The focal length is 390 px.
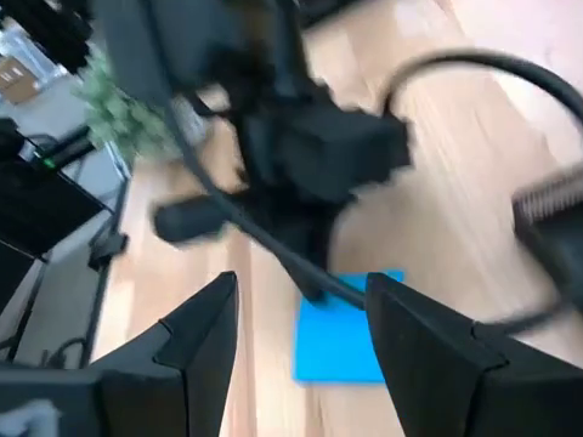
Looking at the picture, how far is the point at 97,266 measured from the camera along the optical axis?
452 mm

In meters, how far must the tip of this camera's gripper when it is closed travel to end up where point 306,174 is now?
0.117

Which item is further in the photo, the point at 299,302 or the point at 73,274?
the point at 73,274

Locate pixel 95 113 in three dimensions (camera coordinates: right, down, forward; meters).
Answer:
(-0.212, -0.113, 0.409)

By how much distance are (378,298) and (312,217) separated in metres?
0.163

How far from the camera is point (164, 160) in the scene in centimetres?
50.4

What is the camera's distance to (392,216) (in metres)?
0.306

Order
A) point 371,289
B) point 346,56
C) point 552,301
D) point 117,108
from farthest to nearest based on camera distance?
point 346,56, point 117,108, point 552,301, point 371,289

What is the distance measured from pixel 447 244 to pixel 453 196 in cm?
4.0

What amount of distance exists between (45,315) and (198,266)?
2.100 m

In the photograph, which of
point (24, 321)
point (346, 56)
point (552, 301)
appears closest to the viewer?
point (552, 301)

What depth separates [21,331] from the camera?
2019 mm

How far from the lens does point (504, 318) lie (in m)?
0.233

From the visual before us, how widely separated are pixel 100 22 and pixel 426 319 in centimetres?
19.0

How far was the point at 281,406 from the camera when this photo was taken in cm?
26.5

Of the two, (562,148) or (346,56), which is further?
(346,56)

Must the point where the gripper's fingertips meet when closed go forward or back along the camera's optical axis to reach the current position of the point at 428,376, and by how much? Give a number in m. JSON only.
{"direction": "back", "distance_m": 0.035}

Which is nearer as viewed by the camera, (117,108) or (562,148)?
(562,148)

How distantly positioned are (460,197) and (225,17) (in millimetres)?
203

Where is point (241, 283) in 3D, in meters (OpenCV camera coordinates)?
(-0.044, 0.056, 0.337)

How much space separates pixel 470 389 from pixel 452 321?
0.053 ft

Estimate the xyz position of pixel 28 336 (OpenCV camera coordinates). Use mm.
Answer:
(-1394, 628, 1968)

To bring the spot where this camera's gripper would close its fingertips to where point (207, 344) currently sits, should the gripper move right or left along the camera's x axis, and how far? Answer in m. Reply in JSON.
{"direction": "left", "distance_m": 0.017}

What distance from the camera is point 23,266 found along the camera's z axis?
2105 mm

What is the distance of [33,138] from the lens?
0.649 metres

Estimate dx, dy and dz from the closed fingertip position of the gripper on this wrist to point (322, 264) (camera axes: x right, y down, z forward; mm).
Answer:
(18, 12, 164)

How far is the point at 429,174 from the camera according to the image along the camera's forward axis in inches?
12.22
